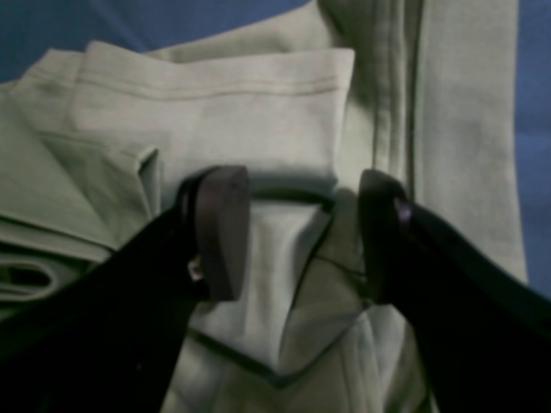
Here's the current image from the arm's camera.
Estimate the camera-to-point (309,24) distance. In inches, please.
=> 5.8 inches
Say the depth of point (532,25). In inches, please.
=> 4.8 inches
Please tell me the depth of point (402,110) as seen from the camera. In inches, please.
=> 5.0 inches
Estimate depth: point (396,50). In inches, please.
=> 5.0 inches
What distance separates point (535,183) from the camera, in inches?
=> 4.6 inches
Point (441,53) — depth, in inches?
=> 5.0 inches
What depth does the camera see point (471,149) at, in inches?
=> 4.8 inches
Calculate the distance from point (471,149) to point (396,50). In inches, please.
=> 2.0 inches
